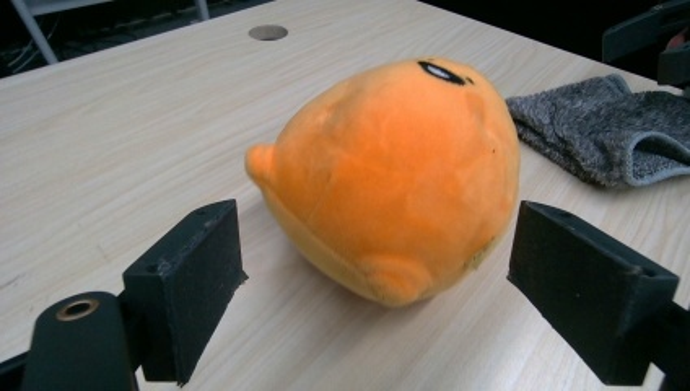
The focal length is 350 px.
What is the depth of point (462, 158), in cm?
12.9
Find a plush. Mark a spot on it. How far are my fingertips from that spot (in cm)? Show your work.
Where the fingertips would meet: pixel (375, 219), depth ≈ 11.4 cm
Plush: pixel (399, 171), depth ≈ 12.8 cm
Ahead = object depth - fingertip depth = 12.8 - 11.4 = 1.4 cm
Right of the fingertips ≈ 1.0 cm
Down from the fingertips ≈ -1.6 cm
Straight-line distance = √(ahead² + right² + down²) = √(1.4² + 1.0² + (-1.6)²) = 2.3 cm
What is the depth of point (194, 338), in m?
0.073
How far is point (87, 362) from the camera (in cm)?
4.9
